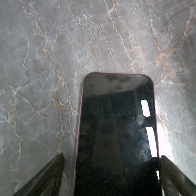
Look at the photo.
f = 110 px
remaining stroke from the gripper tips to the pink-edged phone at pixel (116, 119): 1 inch
